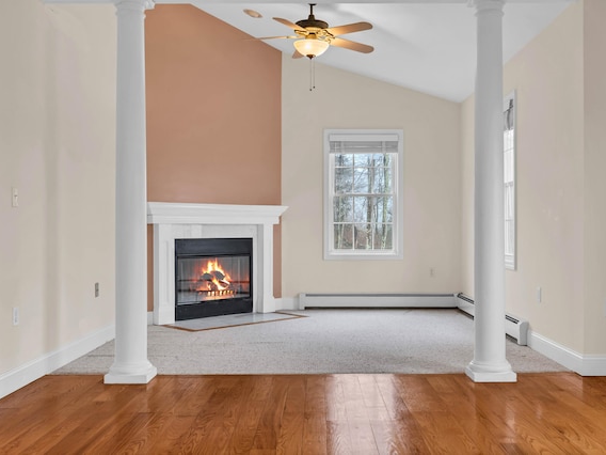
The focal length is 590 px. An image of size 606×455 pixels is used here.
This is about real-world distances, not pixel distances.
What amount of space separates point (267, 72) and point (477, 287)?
460 centimetres

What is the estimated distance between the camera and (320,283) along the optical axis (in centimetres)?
771

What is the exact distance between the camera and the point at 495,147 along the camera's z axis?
3968 mm

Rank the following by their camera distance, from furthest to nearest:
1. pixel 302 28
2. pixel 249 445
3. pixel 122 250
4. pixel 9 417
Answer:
pixel 302 28, pixel 122 250, pixel 9 417, pixel 249 445

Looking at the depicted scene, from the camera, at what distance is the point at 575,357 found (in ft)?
13.6

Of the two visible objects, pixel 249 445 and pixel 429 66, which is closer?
pixel 249 445

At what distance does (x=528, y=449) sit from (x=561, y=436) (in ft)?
0.94

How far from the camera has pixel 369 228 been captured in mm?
7839

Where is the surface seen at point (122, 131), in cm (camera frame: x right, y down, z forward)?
(-123, -65, 402)

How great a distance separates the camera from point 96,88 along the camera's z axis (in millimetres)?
5264

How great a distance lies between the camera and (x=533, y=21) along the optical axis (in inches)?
187

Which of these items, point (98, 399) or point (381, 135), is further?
point (381, 135)

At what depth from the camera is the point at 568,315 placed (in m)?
4.31

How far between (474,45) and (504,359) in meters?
3.24

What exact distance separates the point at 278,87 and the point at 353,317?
10.3 ft

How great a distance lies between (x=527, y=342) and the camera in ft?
16.8

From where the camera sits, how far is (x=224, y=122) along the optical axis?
7.25 meters

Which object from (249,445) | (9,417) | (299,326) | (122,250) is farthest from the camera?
(299,326)

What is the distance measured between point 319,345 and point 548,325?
1953mm

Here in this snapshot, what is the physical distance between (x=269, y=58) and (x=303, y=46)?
2492mm

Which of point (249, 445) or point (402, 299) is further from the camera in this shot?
point (402, 299)

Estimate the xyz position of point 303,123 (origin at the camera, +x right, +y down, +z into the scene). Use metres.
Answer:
(0.01, -1.37, 7.71)

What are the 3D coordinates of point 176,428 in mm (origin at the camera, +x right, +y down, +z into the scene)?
(-655, 1042, 3055)
